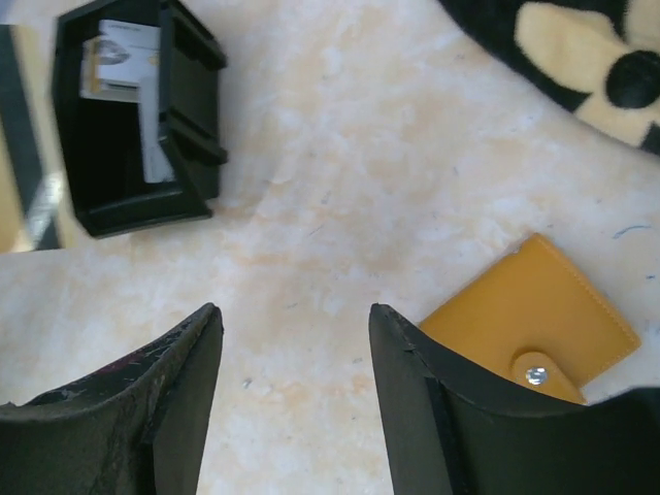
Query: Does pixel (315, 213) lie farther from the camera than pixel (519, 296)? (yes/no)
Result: yes
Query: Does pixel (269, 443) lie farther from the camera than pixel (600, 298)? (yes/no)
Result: yes
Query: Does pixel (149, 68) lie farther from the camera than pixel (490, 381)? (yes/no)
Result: yes
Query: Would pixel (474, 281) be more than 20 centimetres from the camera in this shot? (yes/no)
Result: yes
